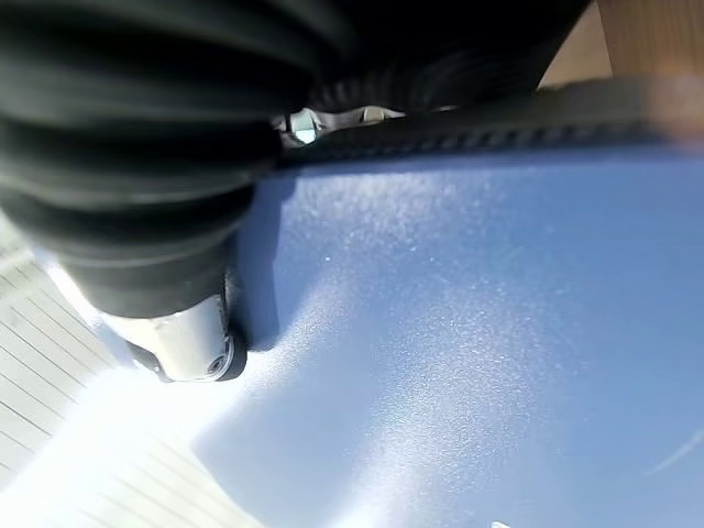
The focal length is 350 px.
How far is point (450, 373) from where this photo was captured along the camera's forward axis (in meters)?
0.109

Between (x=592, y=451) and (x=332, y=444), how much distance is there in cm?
10.7

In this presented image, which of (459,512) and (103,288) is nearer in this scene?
(103,288)

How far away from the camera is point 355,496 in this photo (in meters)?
0.216

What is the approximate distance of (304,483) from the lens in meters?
0.213

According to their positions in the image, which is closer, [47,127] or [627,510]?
[47,127]

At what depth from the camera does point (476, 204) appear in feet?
0.235

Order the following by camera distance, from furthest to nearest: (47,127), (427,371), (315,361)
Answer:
(315,361), (427,371), (47,127)

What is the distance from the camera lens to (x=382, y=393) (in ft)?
0.420

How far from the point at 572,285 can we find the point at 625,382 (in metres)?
0.030

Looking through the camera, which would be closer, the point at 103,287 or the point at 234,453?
the point at 103,287

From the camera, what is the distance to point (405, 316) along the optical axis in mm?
101

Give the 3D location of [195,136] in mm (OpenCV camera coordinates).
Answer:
(-29, -30, 72)

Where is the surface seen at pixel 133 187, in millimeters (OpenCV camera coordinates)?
(-44, -20, 75)

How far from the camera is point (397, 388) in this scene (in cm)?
12.3

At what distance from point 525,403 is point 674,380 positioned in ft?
0.190

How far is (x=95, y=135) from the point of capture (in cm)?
6.4

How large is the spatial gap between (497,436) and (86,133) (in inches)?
6.46

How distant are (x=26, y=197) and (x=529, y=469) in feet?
0.657

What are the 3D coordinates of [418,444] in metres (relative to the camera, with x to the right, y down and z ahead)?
(0.034, 0.067, 0.141)

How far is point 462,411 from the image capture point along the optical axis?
4.83 inches

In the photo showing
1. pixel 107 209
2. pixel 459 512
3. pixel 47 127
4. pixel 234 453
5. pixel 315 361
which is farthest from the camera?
pixel 234 453

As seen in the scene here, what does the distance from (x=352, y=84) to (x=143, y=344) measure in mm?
111
